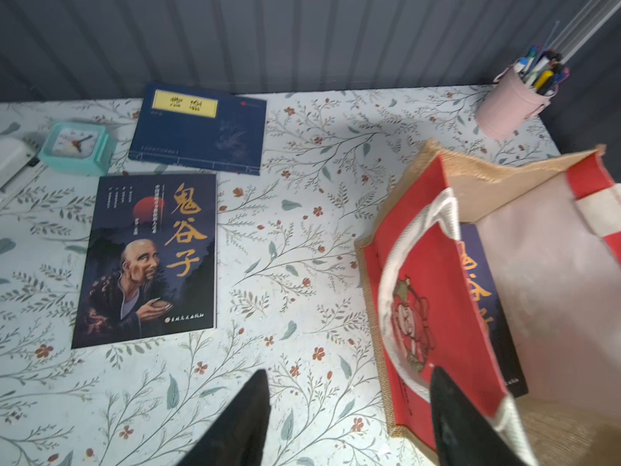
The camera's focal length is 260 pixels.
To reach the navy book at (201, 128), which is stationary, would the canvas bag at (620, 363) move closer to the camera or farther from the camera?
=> farther
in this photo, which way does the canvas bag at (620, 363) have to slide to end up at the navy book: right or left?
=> left
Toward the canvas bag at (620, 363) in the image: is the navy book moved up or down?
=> down
